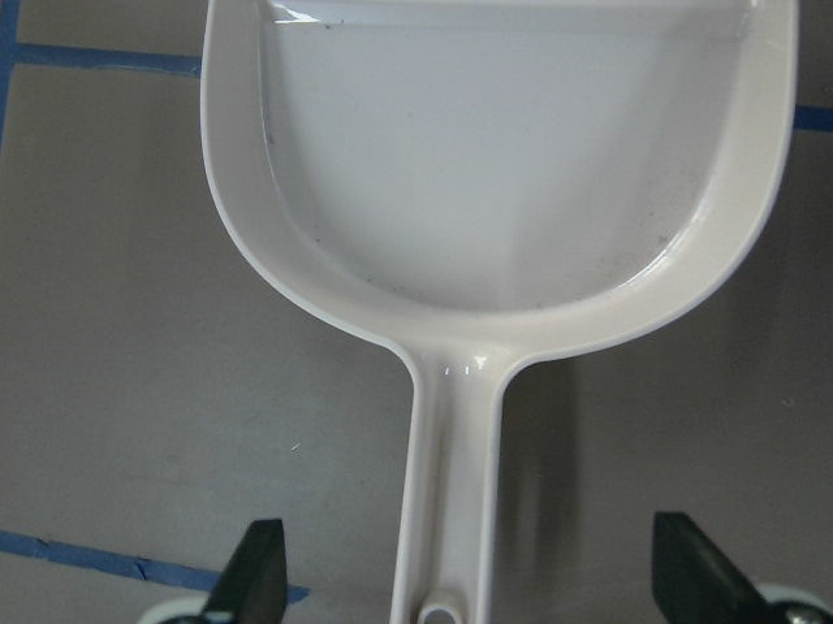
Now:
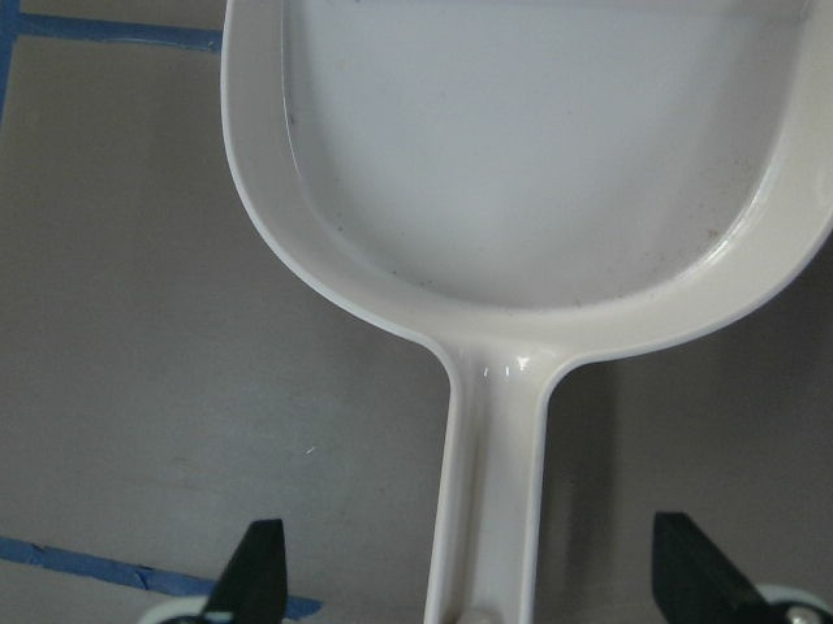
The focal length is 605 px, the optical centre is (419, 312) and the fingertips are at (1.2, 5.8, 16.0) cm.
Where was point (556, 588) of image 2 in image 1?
[527, 573]
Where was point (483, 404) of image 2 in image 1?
[446, 401]
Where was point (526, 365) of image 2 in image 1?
[484, 364]
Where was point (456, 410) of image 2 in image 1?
[419, 406]
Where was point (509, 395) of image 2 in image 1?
[469, 392]
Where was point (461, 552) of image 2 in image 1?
[430, 538]
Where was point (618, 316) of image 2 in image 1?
[576, 319]
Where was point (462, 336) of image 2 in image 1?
[425, 338]
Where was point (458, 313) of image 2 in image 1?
[427, 318]
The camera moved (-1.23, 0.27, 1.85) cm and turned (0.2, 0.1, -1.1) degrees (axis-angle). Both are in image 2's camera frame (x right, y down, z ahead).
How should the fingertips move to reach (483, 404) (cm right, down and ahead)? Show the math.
In image 1: (446, 401)
Lens distortion: small
With the camera's turn undone = (446, 401) rotated by (-0.2, -0.1, 1.1) degrees = (443, 404)
Parallax in x = 443 - 483 = -40 px
Pixels from centre = 443 - 419 = 24 px
Depth = (focal length * move right - pixels from centre * move ahead) / parallax = (605 * (-1.23) - 24 * 1.85) / (-40) = (-744.15 - 44.4) / (-40) = -788.55 / (-40) = 19.7 cm
Right of the camera = (x - centre x) * depth / focal length = (483 - 419) * 19.7 / 605 = 2.1 cm
Down from the camera = (y - centre y) * depth / focal length = (404 - 312) * 19.7 / 605 = 3.0 cm
From the fingertips = (right, down, depth) - fingertips = (2.1, 3.0, 19.7) - (1.2, 5.8, 16.0) = (0.9, -2.8, 3.7) cm
Is that point where the fingertips would close? no
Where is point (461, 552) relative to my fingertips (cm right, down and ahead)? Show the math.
In image 1: (430, 538)
Lens distortion: small
With the camera's turn undone = (430, 538) rotated by (-0.2, -0.1, 1.1) degrees = (425, 541)
Parallax in x = 425 - 461 = -36 px
Pixels from centre = 425 - 419 = 6 px
Depth = (focal length * move right - pixels from centre * move ahead) / parallax = (605 * (-1.23) - 6 * 1.85) / (-36) = (-744.15 - 11.1) / (-36) = -755.25 / (-36) = 21.0 cm
Right of the camera = (x - centre x) * depth / focal length = (461 - 419) * 21.0 / 605 = 1.5 cm
Down from the camera = (y - centre y) * depth / focal length = (552 - 312) * 21.0 / 605 = 8.3 cm
From the fingertips = (right, down, depth) - fingertips = (1.5, 8.3, 21.0) - (1.2, 5.8, 16.0) = (0.3, 2.5, 5.0) cm
Is that point where the fingertips would close? no
